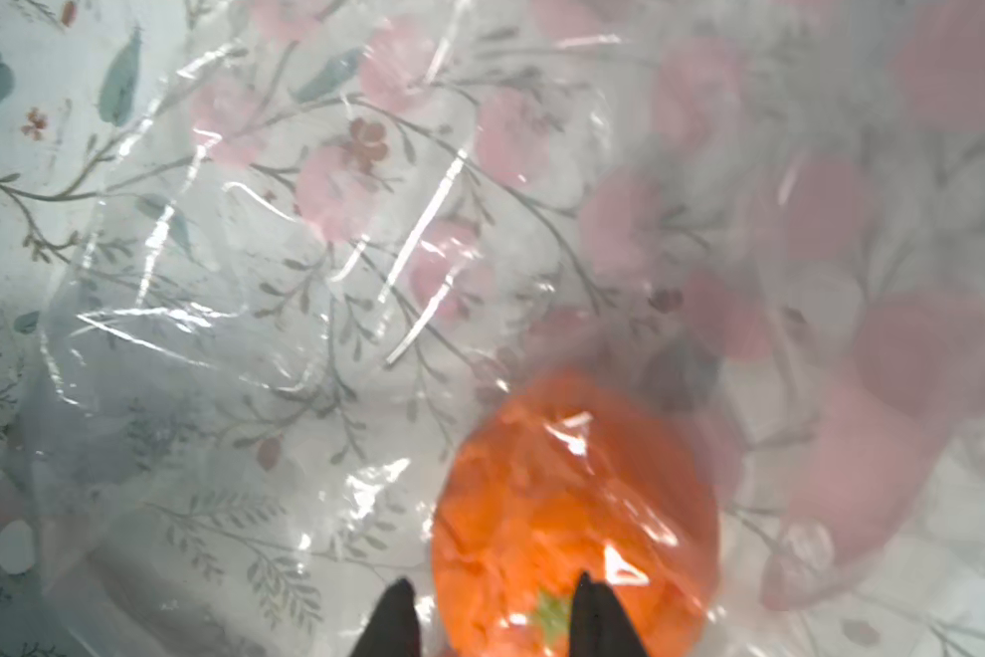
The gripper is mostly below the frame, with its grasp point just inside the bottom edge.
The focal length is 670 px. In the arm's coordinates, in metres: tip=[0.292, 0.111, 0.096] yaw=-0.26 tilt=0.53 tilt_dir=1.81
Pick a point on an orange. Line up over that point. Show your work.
Orange: pixel (571, 524)
Going straight down, the gripper lands at: (571, 497)
Error right in the picture: about 0.000 m
Error up in the picture: about -0.005 m
Picture right, in the arm's axes = (cos(yaw), sin(yaw)) = (cos(-0.26), sin(-0.26)) = (0.966, -0.257)
Picture up, in the arm's axes = (-sin(yaw), cos(yaw)) = (0.257, 0.966)
Move = error right * picture right + error up * picture up = 0.000 * (0.966, -0.257) + (-0.005) * (0.257, 0.966) = (-0.001, -0.005) m
Goal = tip + move = (0.292, 0.111) + (-0.001, -0.005) = (0.291, 0.106) m
Length of the move = sqrt((-0.001)^2 + (-0.005)^2) = 0.005 m
Lined up before the move (within 0.02 m)? 0.005 < 0.02, so yes
